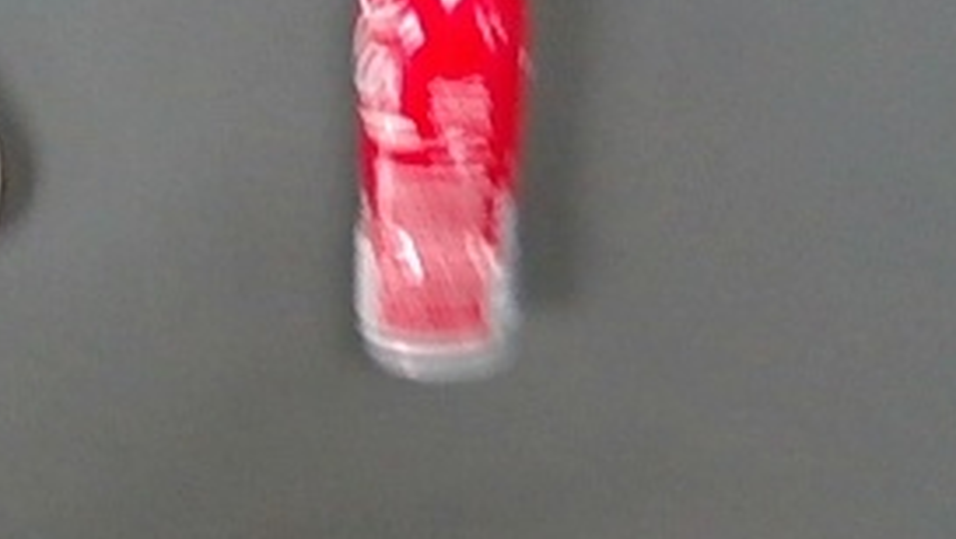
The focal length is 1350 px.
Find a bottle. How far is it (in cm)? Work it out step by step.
Location: (439, 47)
Edges: (355, 54), (527, 54)
Apparent size = 527 − 355 = 172 px
Physical size ≈ 5.2 cm
Depth = focal length × physical size / apparent size = 1350 × 5.2 / 172 = 40.8 cm
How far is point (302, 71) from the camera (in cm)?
44.4
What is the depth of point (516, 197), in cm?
46.1
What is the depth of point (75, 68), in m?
0.443
